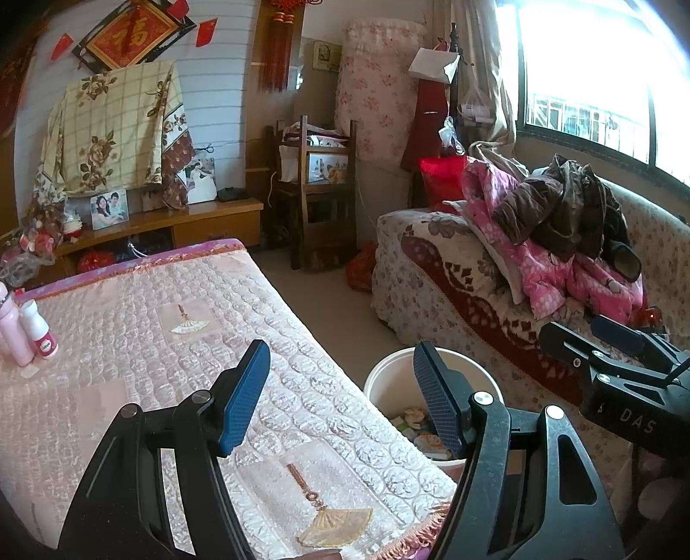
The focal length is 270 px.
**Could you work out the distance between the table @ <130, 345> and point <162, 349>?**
Around 7 cm

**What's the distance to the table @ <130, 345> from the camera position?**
Around 33 cm

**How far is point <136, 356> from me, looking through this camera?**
Around 32 cm

